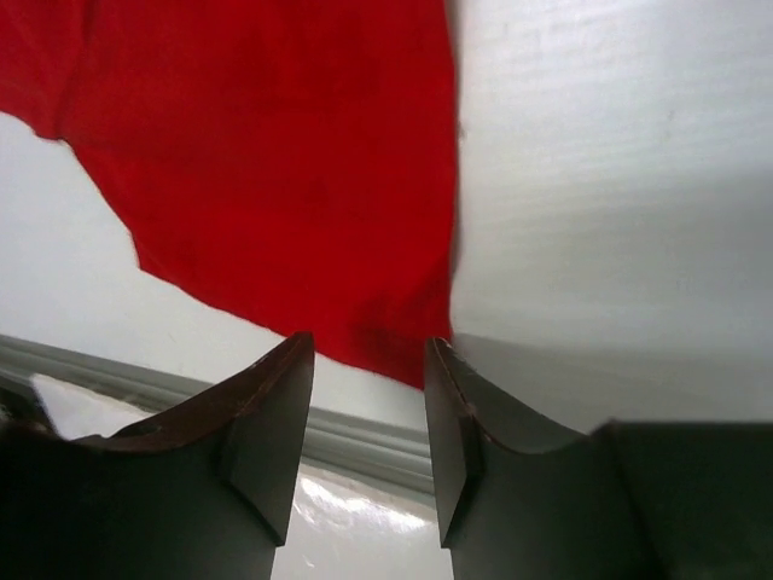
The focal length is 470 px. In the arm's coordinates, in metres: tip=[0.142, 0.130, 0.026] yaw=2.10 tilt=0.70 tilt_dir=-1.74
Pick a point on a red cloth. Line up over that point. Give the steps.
Red cloth: at (267, 141)
Spot straight below the gripper: (397, 325)
Error right in the image ≈ -0.051 m
Error up in the image ≈ 0.057 m
Image right, in the arm's axes = (cos(yaw), sin(yaw)) = (cos(2.10), sin(2.10)) = (-0.505, 0.863)
Image up, in the arm's axes = (-sin(yaw), cos(yaw)) = (-0.863, -0.505)
Move = error right * image right + error up * image up = -0.051 * (-0.505, 0.863) + 0.057 * (-0.863, -0.505) = (-0.023, -0.073) m
New position = tip + move = (0.142, 0.130) + (-0.023, -0.073) = (0.119, 0.057) m
Distance to move = sqrt((-0.023)^2 + (-0.073)^2) = 0.077 m
Already lined up (within 0.02 m)? 0.077 >= 0.02, so no
